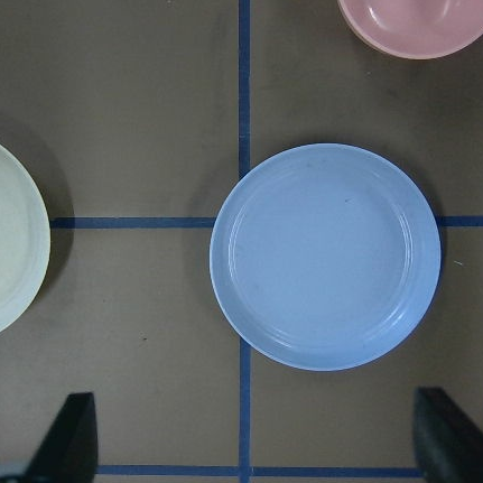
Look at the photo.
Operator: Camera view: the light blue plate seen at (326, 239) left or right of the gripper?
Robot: right
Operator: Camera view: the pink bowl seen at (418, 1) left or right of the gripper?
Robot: right
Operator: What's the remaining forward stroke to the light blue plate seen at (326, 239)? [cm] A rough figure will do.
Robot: 32
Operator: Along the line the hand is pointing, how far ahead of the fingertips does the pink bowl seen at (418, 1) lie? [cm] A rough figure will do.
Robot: 32
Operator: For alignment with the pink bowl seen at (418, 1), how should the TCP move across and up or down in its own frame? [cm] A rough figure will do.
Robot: right: 17 / up: 21
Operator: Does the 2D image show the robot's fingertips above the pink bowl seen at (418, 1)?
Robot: no
